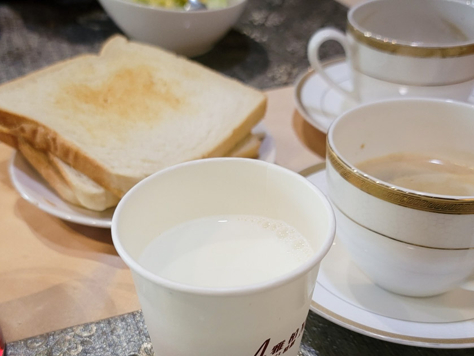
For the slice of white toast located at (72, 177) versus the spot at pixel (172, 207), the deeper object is the slice of white toast located at (72, 177).
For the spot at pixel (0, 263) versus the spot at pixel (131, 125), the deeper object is the spot at pixel (131, 125).
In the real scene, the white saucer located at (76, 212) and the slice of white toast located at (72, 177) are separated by 20 mm, point to point.
